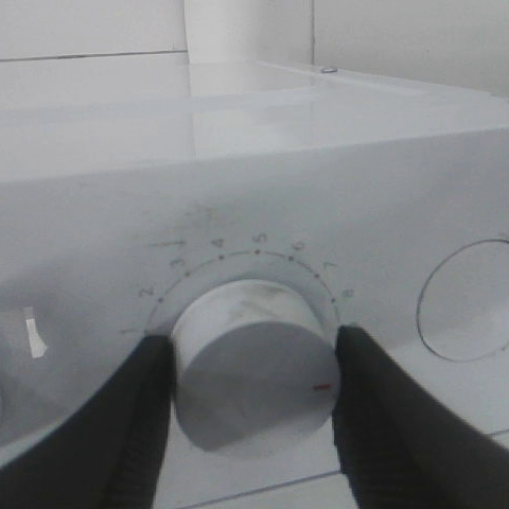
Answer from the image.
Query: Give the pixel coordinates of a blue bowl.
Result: I don't see any blue bowl in this image.
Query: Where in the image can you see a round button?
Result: 477,300
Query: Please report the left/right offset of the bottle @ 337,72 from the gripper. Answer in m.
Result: There isn't a bottle in this view.
